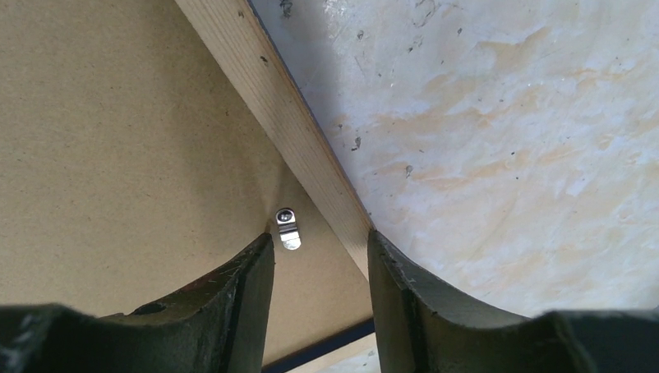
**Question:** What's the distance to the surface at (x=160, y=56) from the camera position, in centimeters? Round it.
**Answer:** about 10 centimeters

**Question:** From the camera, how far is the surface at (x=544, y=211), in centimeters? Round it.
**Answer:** about 20 centimeters

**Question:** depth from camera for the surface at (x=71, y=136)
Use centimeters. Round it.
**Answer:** about 11 centimeters

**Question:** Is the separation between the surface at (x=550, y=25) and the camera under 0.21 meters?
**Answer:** yes

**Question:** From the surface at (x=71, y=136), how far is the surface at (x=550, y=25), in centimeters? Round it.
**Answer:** about 17 centimeters

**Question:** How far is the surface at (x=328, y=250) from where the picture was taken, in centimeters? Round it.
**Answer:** about 17 centimeters

